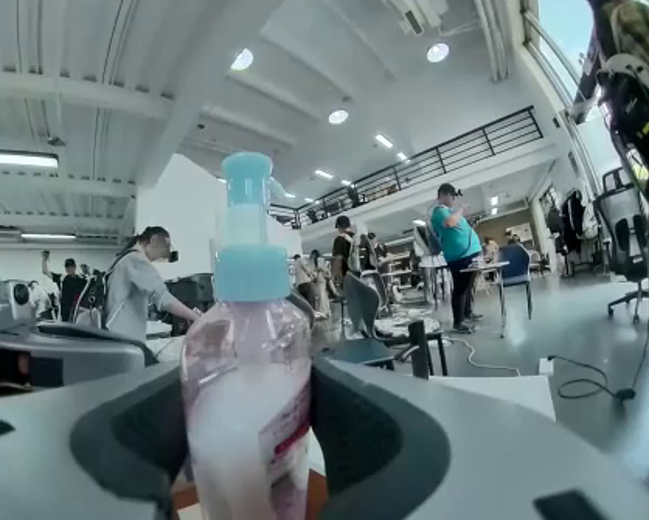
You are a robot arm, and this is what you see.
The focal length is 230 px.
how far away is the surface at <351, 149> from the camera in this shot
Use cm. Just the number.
630.1
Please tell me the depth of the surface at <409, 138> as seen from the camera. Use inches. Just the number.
219.4
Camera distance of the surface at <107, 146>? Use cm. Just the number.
168.0
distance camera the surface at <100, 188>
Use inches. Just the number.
84.5
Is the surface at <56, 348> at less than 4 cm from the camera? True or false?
False.
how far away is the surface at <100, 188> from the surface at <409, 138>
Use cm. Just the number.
658.0
